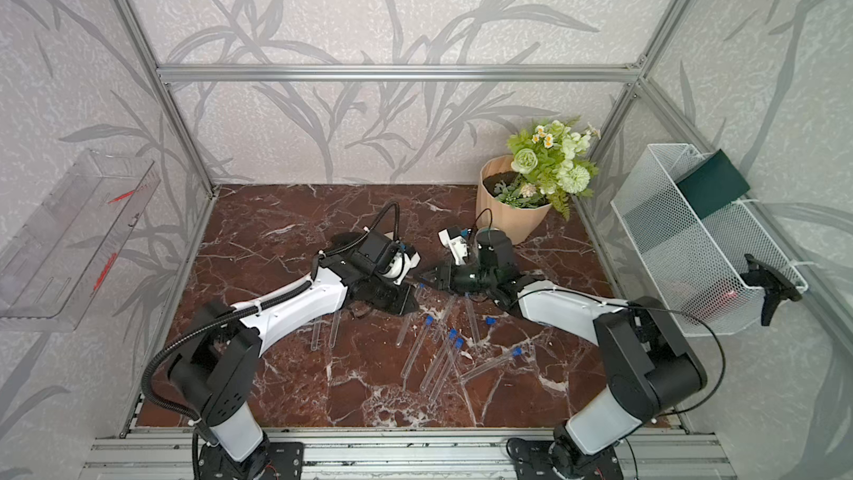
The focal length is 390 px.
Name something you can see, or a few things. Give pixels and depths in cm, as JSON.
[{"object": "green white artificial flowers", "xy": [544, 176], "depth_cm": 88.2}, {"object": "aluminium front rail", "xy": [439, 461], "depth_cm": 76.6}, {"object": "white wire mesh basket", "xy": [652, 204], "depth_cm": 104.5}]
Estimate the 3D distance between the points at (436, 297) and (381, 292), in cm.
29.8
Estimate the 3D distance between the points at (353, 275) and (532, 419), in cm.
51.6
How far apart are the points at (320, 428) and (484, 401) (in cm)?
34.8
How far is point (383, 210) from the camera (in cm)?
72.5
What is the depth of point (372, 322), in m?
0.942
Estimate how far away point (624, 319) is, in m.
0.512
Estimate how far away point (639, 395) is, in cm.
46.2
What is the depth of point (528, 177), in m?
0.912
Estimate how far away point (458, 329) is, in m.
0.933
